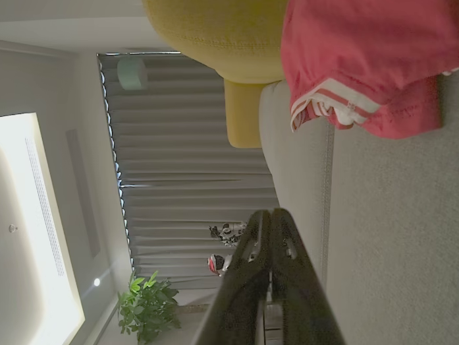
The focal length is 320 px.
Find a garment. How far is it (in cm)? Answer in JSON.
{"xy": [377, 33], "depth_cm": 16.8}
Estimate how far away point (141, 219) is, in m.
4.077
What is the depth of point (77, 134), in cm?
353.4
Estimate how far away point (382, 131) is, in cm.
21.9
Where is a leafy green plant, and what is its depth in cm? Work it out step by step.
Pixel: (145, 303)
Edge pixels: (129, 286), (164, 330)
Size in pixels = √((164 - 129)² + (330 - 286)²) = 56 px
Physical size ≈ 62.4 cm
Depth = focal length · physical size / size in pixels = 320 · 62.4 / 56 = 356.6 cm
